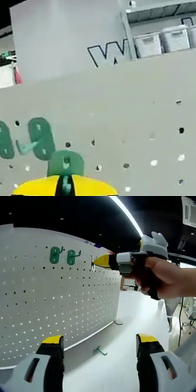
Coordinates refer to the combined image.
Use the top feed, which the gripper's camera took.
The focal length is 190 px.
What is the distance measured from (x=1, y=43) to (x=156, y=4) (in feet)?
9.481

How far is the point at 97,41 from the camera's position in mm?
2580

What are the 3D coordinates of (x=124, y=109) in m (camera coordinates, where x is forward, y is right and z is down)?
(0.161, 0.023, 0.010)

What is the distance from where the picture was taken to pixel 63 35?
2628 mm

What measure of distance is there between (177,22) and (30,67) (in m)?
2.232

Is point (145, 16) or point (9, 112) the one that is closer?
point (9, 112)

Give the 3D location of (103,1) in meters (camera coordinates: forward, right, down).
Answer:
(2.487, 0.130, -1.375)

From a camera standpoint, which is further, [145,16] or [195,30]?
[145,16]

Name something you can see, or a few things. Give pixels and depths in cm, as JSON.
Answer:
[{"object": "pegboard", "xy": [195, 136], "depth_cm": 15.2}, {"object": "green hook", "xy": [67, 165], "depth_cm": 12.1}]

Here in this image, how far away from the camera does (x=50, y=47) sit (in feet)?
8.536

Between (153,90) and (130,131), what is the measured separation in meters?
0.040

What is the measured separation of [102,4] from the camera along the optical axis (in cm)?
249.8

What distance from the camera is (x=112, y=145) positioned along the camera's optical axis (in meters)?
0.167

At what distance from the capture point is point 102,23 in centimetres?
253.3

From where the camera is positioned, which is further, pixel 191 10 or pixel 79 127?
pixel 191 10

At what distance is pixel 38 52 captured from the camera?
2.625m

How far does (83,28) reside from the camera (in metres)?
2.588

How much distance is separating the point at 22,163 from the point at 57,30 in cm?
264.8
